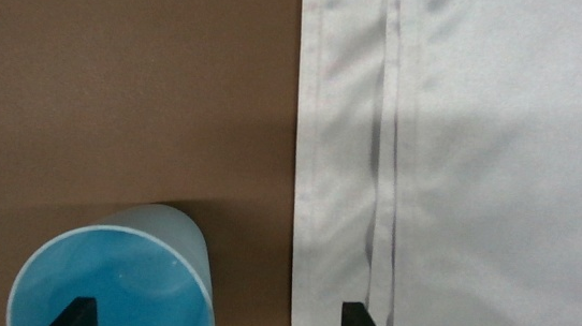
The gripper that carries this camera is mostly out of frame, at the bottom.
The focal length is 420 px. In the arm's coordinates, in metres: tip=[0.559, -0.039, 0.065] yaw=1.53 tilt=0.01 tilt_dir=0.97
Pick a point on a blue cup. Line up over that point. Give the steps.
Blue cup: pixel (141, 261)
Going straight down, the gripper lands at: (220, 320)
Offset right in the image ≈ -0.048 m
Offset up in the image ≈ 0.002 m
Image right, in the arm's axes = (cos(yaw), sin(yaw)) = (cos(1.53), sin(1.53)) = (0.041, 0.999)
Image up, in the arm's axes = (-sin(yaw), cos(yaw)) = (-0.999, 0.041)
Move = offset right × image right + offset up × image up = -0.048 × (0.041, 0.999) + 0.002 × (-0.999, 0.041) = (-0.004, -0.048) m
Target = tip + move = (0.559, -0.039) + (-0.004, -0.048) = (0.555, -0.087) m
Distance to move = √((-0.004)² + (-0.048)²) = 0.048 m
Lined up before moving (within 0.02 m)? 0.048 ≥ 0.02, so no
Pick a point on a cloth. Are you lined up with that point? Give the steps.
Cloth: pixel (441, 174)
Going straight down, the gripper lands at: (220, 320)
Offset right in the image ≈ 0.118 m
Offset up in the image ≈ 0.048 m
Image right, in the arm's axes = (cos(yaw), sin(yaw)) = (cos(1.53), sin(1.53)) = (0.041, 0.999)
Image up, in the arm's axes = (-sin(yaw), cos(yaw)) = (-0.999, 0.041)
Move = offset right × image right + offset up × image up = 0.118 × (0.041, 0.999) + 0.048 × (-0.999, 0.041) = (-0.043, 0.120) m
Target = tip + move = (0.559, -0.039) + (-0.043, 0.120) = (0.516, 0.081) m
Distance to move = √((-0.043)² + 0.120²) = 0.127 m
Lined up (within 0.02 m)? 0.127 ≥ 0.02, so no
